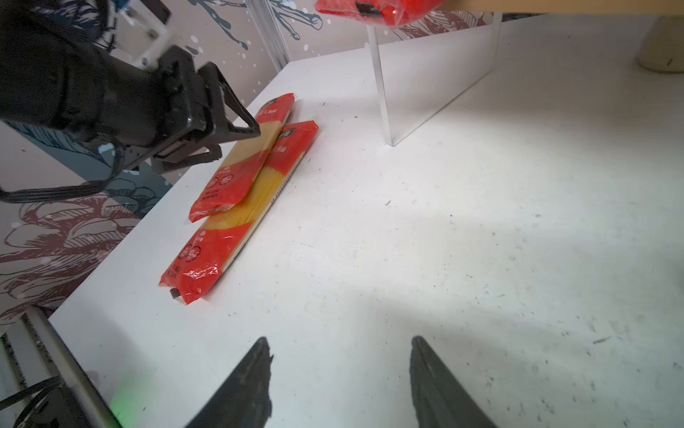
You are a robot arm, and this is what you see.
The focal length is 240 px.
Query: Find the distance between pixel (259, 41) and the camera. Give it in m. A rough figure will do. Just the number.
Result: 0.67
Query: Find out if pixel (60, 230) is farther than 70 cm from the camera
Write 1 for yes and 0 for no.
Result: 0
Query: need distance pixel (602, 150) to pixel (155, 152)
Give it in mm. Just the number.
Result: 416
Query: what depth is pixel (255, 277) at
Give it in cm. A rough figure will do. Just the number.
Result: 28
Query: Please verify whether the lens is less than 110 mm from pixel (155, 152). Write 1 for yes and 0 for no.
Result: 0
